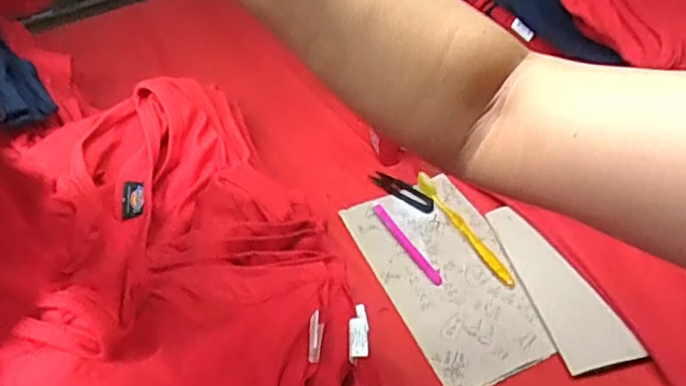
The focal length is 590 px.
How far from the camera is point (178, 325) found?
0.501 meters

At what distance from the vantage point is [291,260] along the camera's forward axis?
1.846ft

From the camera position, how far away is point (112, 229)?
1.966ft

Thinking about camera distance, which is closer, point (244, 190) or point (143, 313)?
point (143, 313)

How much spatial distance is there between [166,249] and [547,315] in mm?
608

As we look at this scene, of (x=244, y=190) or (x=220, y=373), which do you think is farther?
(x=244, y=190)

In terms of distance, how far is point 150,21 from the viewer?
914 millimetres

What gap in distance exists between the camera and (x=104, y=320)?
1.591 ft

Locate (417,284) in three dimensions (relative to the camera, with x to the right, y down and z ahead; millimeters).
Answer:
(76, 94, 608)

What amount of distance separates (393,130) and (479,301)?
11.77 inches

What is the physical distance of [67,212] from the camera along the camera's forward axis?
52.8 centimetres

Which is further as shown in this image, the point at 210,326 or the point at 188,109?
the point at 188,109

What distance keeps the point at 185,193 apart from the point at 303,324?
0.219 metres

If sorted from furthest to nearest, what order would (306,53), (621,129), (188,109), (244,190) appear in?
1. (188,109)
2. (244,190)
3. (306,53)
4. (621,129)

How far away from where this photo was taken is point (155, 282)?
52.5 cm

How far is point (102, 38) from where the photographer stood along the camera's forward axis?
3.180ft

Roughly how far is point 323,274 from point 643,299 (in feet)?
0.912

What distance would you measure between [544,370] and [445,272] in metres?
0.139

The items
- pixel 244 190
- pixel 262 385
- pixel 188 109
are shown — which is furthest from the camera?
pixel 188 109

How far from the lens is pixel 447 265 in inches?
24.46

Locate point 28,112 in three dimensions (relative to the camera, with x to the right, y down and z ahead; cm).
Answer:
(-35.7, -9.2, 67.2)

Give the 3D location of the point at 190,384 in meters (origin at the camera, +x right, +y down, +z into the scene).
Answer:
(-0.122, 0.153, 0.475)

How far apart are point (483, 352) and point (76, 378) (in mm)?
351
